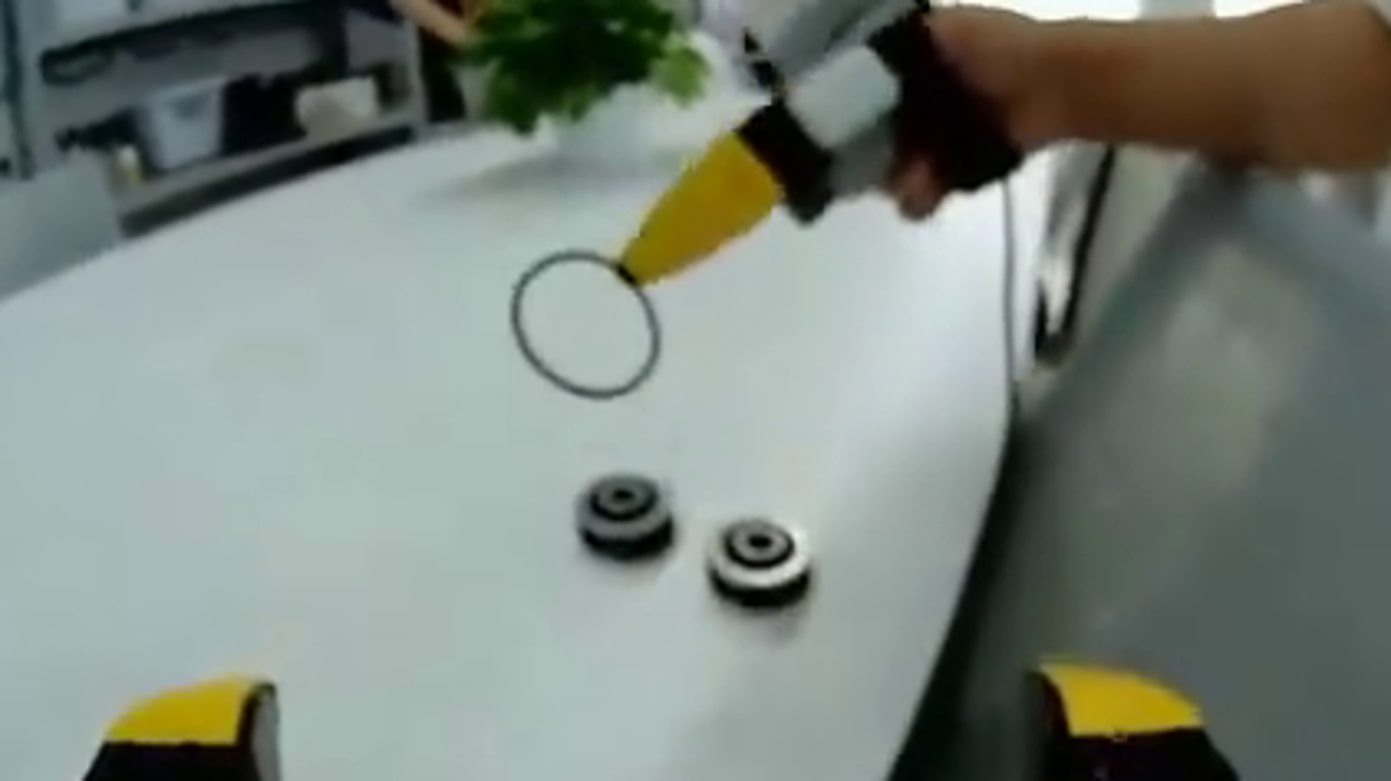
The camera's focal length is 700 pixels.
Quick check: the small metal wheel at x=624, y=509 wider than 6 centimetres? Yes or no?
=> No.
What's the distance to the potted plant from the camera position? Reply in plain English.
=> Estimated at 83.8 centimetres.
Can you measure the potted plant at x=558, y=47 to the small metal wheel at x=624, y=509? Reply in plain English.
=> Looks like 72.4 centimetres.
